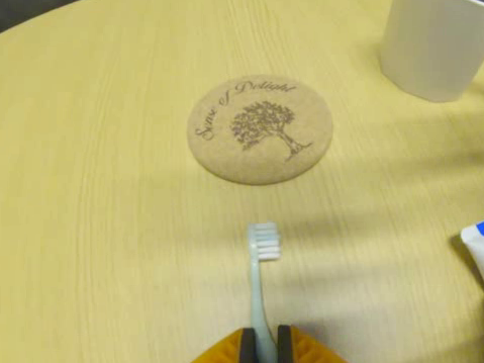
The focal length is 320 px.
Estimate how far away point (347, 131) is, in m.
0.196
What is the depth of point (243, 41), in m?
0.247
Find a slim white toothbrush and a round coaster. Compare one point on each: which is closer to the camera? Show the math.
Slim white toothbrush: at (264, 236), depth ≈ 16.6 cm
Round coaster: at (260, 127), depth ≈ 19.2 cm
Compare the depths: 16.6 < 19.2
Answer: slim white toothbrush
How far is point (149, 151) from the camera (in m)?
0.196
